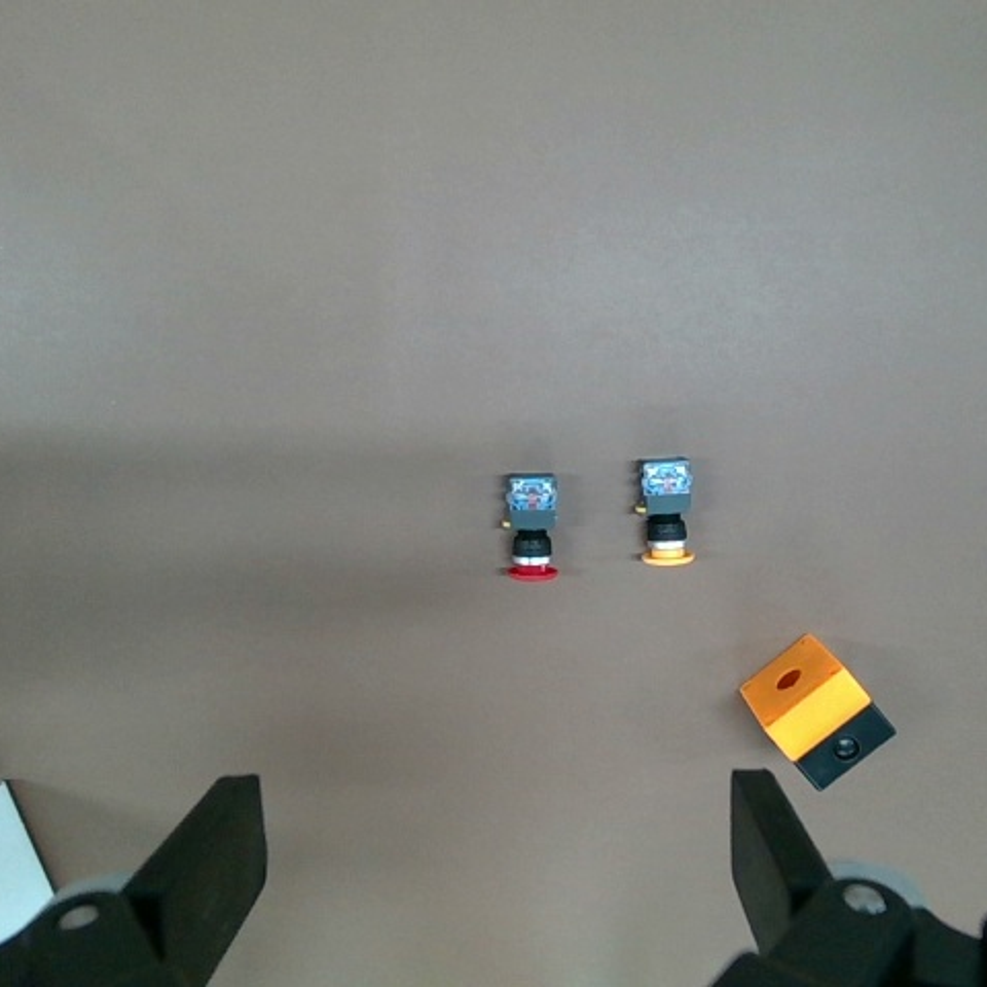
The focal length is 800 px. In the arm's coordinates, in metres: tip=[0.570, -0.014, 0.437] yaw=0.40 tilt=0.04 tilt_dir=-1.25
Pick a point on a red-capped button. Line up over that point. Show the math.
Red-capped button: at (535, 525)
Going straight down, the gripper lands at: (530, 493)
Offset right in the image ≈ 0.003 m
Offset up in the image ≈ -0.023 m
Image right, in the arm's axes = (cos(yaw), sin(yaw)) = (cos(0.40), sin(0.40)) = (0.921, 0.389)
Image up, in the arm's axes = (-sin(yaw), cos(yaw)) = (-0.389, 0.921)
Move = offset right · image right + offset up · image up = 0.003 · (0.921, 0.389) + (-0.023) · (-0.389, 0.921) = (0.012, -0.020) m
New position = tip + move = (0.570, -0.014) + (0.012, -0.020) = (0.582, -0.034) m
Length of the move = √(0.012² + (-0.020)²) = 0.023 m
Lined up before the move (within 0.02 m)? 0.023 ≥ 0.02, so no
